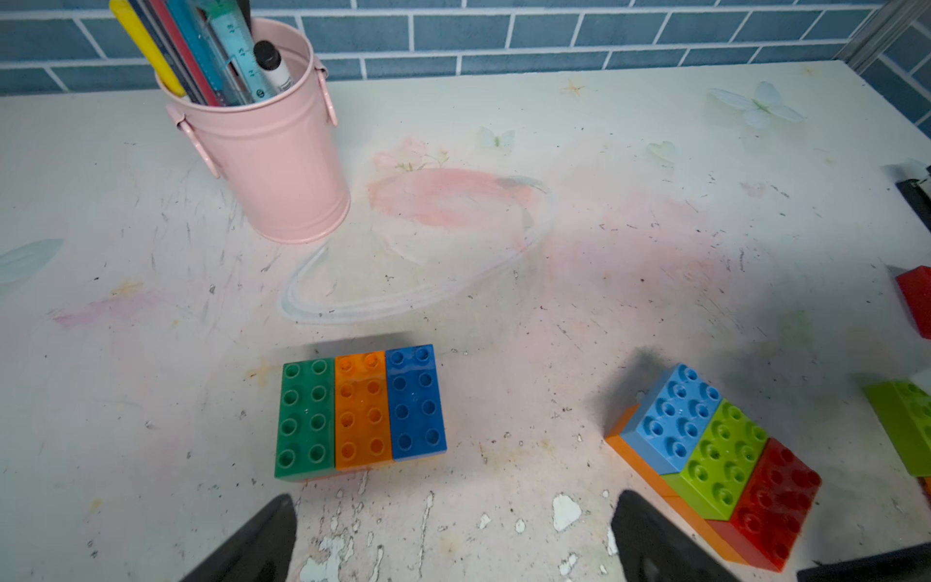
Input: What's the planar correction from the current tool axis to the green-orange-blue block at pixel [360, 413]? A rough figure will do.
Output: Left: 2 inches and down: 2 inches.
